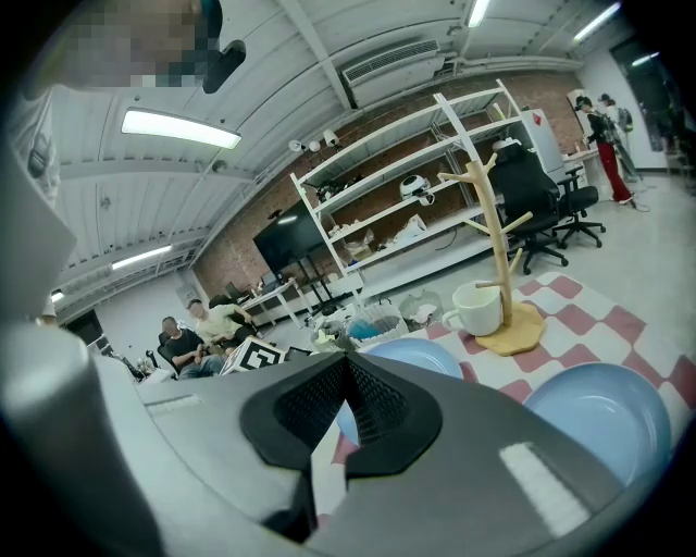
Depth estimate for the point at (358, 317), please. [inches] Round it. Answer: 49 in
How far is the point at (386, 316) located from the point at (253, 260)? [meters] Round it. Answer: 3.02 m
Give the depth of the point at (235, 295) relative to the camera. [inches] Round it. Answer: 118 in
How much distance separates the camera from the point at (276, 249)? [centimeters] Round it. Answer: 242 cm
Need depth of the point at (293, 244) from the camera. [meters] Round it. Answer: 2.32 m
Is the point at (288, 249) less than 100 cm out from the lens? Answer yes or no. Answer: no
